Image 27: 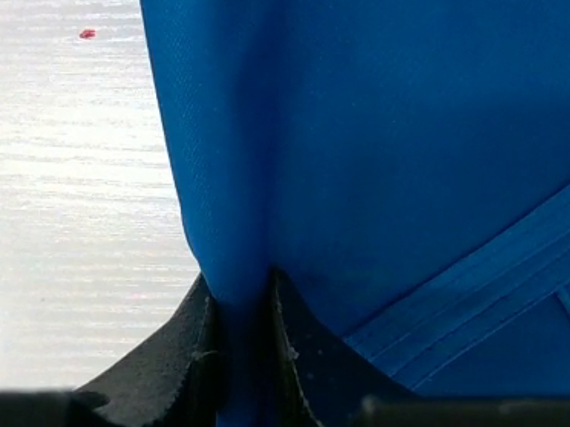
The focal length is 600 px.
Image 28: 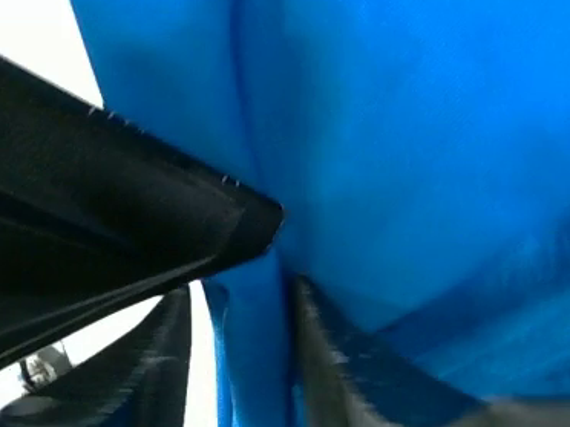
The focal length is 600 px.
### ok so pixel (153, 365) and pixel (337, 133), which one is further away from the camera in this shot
Pixel (337, 133)

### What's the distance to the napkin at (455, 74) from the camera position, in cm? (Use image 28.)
About 10.6 centimeters

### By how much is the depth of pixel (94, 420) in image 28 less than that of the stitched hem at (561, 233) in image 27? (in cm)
6.2 centimeters

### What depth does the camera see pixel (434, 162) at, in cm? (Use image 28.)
About 11.6 centimeters

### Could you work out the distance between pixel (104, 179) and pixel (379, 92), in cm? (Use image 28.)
About 5.5 centimeters

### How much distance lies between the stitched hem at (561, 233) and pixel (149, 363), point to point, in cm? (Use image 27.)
About 9.0 centimeters

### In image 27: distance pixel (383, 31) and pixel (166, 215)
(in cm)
About 6.7 centimeters

